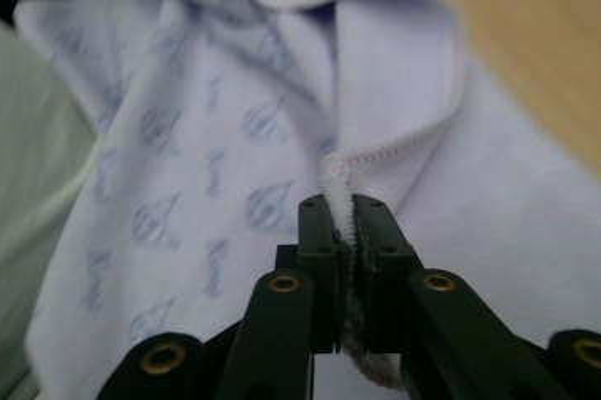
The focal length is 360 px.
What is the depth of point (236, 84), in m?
0.21
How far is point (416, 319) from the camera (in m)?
0.07
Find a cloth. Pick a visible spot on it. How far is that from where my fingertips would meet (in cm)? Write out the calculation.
Where the fingertips would meet: pixel (338, 220), depth ≈ 11.2 cm
Cloth: pixel (262, 104), depth ≈ 20.3 cm
Forward = object depth - fingertip depth = 20.3 - 11.2 = 9.1 cm
Right of the fingertips ≈ -3.5 cm
Down from the fingertips ≈ -6.0 cm
Straight-line distance = √(forward² + right² + down²) = √(9.1² + (-3.5)² + (-6.0)²) = 11.4 cm
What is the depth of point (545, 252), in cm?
15.6
